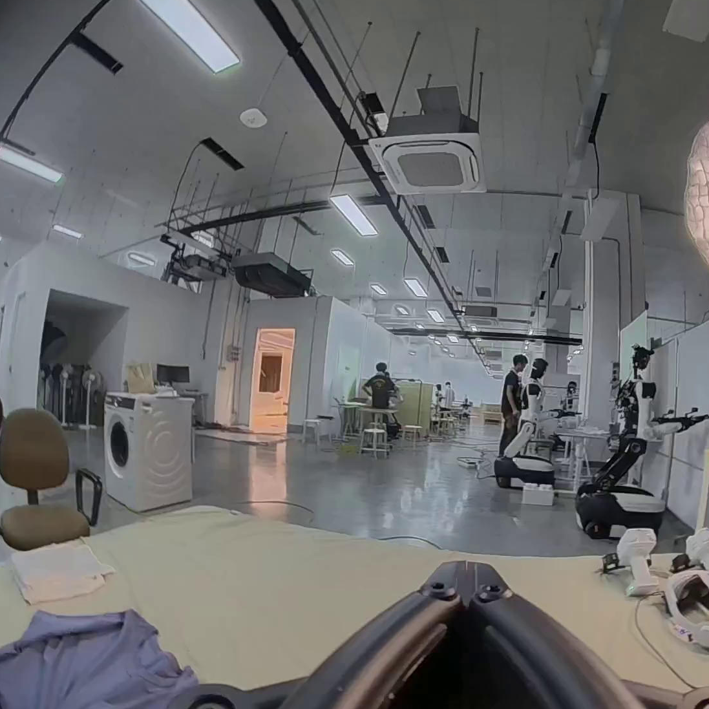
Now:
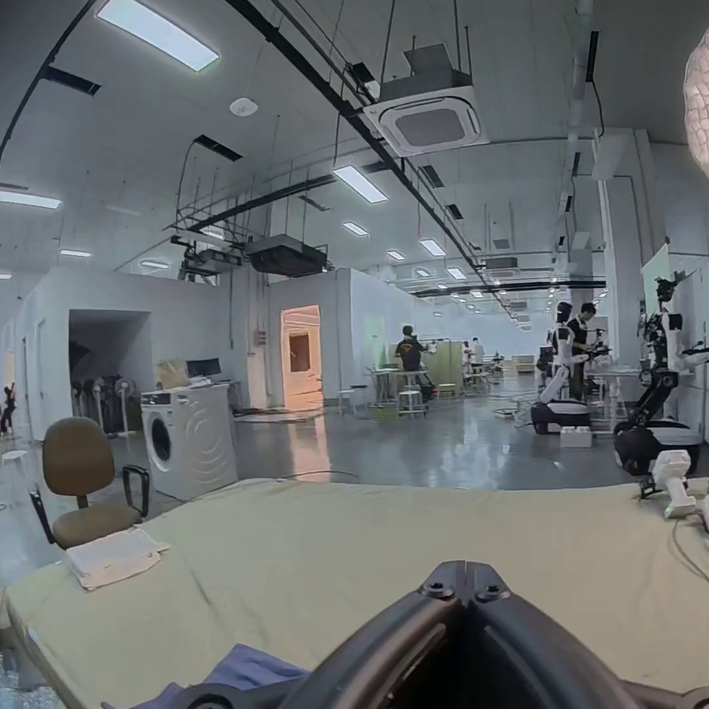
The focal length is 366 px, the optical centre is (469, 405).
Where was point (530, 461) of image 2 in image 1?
[489, 515]
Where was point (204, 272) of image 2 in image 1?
[188, 277]
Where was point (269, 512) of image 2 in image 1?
[219, 548]
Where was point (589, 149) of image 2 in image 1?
[581, 209]
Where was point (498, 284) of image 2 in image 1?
[475, 331]
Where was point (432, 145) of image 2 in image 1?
[429, 186]
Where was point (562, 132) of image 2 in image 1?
[557, 189]
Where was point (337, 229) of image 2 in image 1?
[325, 255]
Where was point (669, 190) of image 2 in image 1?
[654, 256]
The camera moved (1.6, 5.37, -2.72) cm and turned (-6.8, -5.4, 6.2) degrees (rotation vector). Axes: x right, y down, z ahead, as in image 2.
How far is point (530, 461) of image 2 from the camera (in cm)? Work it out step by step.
In image 1: (489, 515)
Lens distortion: small
Without the rotation = (489, 515) rotated by (6.8, 5.4, -6.2) degrees = (532, 465)
Shift in y = 465 - 461 = 4 px, too small to triangulate
Estimated depth ≈ 328.0 cm
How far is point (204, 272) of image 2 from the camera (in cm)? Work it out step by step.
In image 1: (188, 277)
Lens distortion: too large to triangulate
Estimated depth ≈ 605.2 cm
